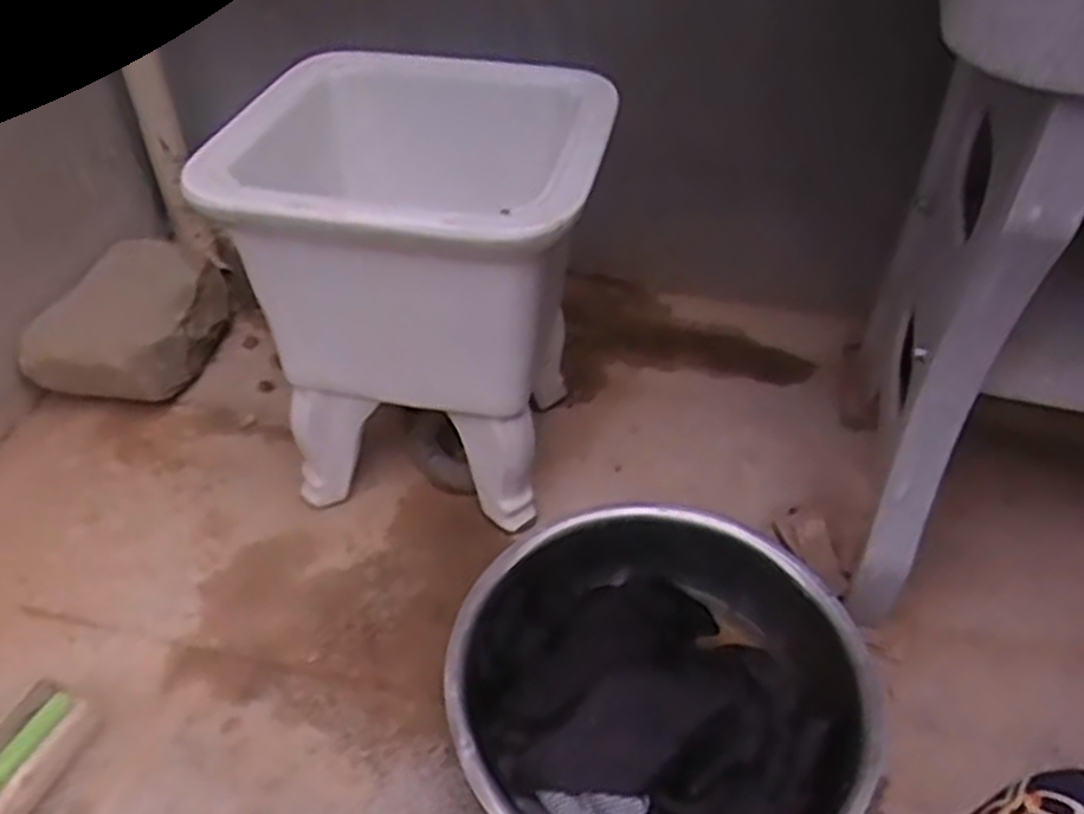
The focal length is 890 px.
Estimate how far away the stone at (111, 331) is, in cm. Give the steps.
Opposite edges: (23, 332), (226, 331)
Physical span: about 24.9 cm
Span in pixels = sqrt((226 - 23)^2 + (332 - 331)^2) = 203 px
Depth = focal length * physical span / span in pixels = 890 * 24.9 / 203 = 109.2 cm
